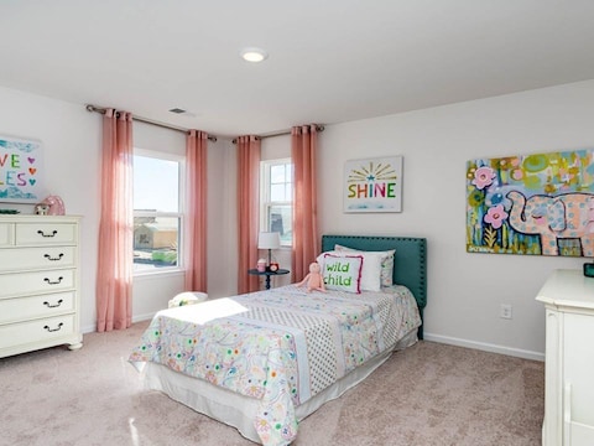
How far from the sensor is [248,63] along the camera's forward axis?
2873 millimetres

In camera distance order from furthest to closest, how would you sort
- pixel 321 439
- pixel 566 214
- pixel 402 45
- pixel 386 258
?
1. pixel 386 258
2. pixel 566 214
3. pixel 402 45
4. pixel 321 439

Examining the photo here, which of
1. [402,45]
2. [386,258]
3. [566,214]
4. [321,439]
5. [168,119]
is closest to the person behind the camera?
[321,439]

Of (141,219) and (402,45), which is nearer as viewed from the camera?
(402,45)

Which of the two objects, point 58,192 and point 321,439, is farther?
point 58,192

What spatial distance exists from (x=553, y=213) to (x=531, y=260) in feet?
1.41

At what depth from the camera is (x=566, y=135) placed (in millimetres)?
3144

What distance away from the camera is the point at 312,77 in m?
3.11

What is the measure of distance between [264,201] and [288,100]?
1735mm

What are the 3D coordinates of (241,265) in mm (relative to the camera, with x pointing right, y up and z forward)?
(-713, -557, 5161)

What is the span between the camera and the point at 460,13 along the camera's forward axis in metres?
2.13

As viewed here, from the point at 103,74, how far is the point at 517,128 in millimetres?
3442

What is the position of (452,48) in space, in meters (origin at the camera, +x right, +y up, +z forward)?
(1.02, 1.14, 2.56)

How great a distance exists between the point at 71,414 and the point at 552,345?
255cm

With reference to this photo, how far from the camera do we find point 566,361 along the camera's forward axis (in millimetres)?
1495

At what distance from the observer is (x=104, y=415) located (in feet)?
7.65

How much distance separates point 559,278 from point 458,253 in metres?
1.37

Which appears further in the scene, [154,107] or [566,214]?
[154,107]

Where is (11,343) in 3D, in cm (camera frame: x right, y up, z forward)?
(-221, -94, 312)

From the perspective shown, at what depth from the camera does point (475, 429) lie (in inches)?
85.5

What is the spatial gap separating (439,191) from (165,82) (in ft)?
8.68

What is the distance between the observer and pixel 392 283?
3867 mm

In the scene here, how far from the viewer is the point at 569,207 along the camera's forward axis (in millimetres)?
3078
